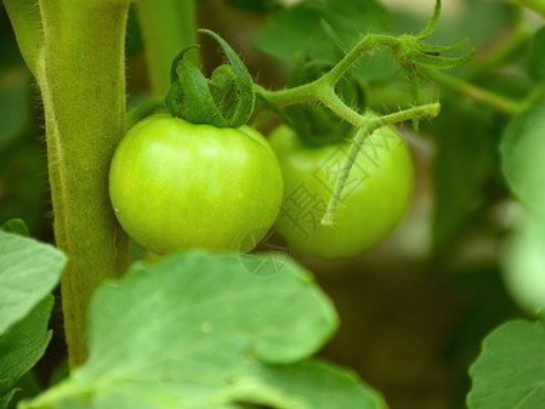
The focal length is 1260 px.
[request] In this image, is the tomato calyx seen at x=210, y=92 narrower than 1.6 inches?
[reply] yes
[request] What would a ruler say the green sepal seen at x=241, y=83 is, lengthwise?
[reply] 1.3 inches
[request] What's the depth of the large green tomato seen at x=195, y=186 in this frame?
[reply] 16.8 inches
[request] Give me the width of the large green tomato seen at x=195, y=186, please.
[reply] 2.3 inches
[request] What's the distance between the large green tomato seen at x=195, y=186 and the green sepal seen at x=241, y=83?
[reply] 1.5 inches
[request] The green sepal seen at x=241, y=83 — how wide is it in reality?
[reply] 0.2 inches
